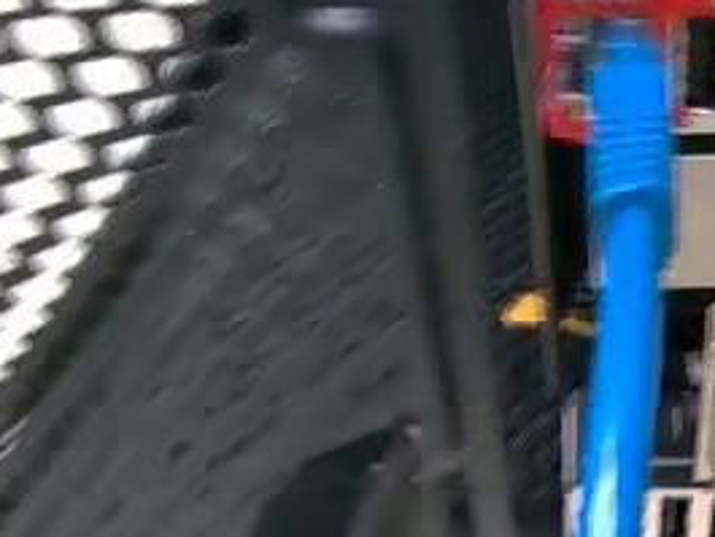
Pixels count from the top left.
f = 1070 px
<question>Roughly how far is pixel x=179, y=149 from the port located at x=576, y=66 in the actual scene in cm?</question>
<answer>Roughly 5.4 centimetres.</answer>
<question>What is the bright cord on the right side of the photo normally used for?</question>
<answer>Carrying data between networked devices</answer>
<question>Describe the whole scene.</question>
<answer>A blurry close-up shows a dark, textured panel filling much of the view, with a bright perforated mesh at the upper left. On the right, a blue cord hangs down from a red-framed area, with pale and metallic hardware around it. A small yellow piece sits just left of the cord.</answer>
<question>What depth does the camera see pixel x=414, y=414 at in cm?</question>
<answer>Roughly 17.5 centimetres.</answer>
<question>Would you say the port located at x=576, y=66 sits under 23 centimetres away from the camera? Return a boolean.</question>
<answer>True</answer>
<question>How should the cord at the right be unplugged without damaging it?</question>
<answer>Grip the plug end, release any latch, and pull straight out</answer>
